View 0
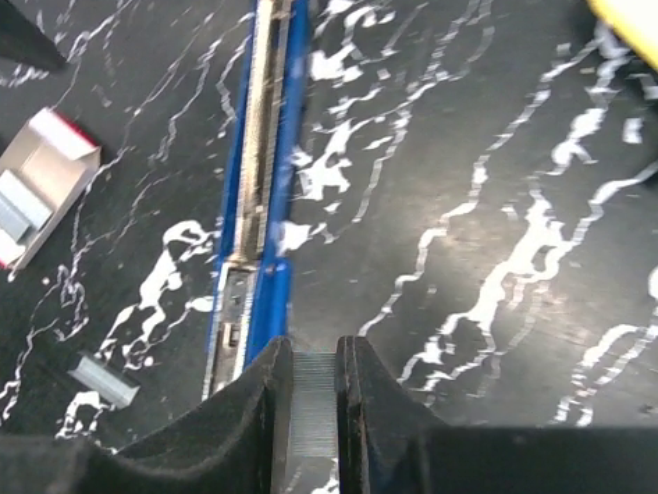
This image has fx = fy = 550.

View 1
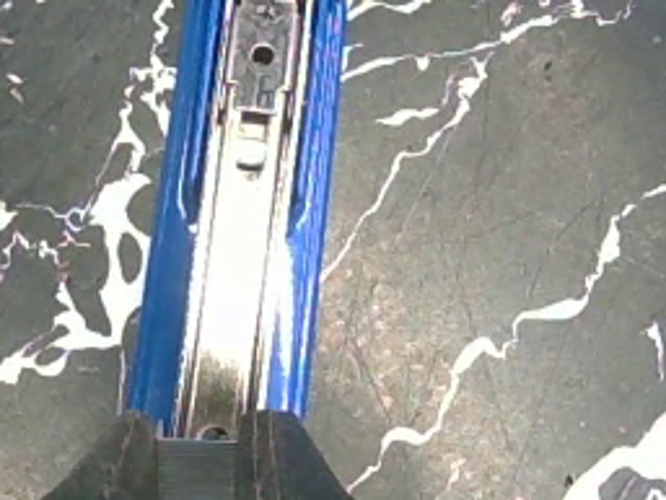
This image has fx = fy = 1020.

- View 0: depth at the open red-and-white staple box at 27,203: 28.7cm
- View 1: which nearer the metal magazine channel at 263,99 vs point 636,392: the metal magazine channel at 263,99
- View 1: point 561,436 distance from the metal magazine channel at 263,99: 9.2cm
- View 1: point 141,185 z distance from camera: 20.6cm
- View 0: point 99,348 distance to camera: 28.5cm
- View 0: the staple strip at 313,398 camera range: 14.3cm
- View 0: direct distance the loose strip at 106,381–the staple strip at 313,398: 17.8cm
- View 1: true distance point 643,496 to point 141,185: 12.1cm
